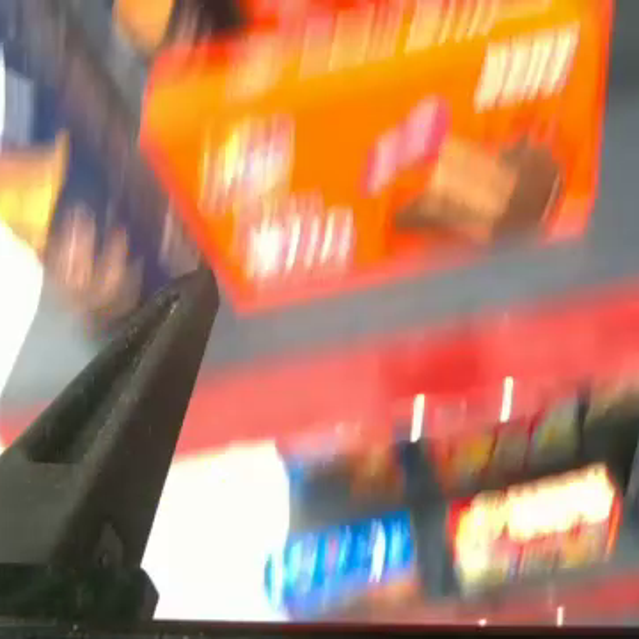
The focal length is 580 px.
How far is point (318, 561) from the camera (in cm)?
51.4
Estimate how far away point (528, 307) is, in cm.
24.0
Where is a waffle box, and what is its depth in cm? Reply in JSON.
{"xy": [389, 151], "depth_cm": 22.8}
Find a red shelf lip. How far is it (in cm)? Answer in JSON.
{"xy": [327, 398], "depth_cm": 25.6}
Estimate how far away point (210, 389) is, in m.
0.251
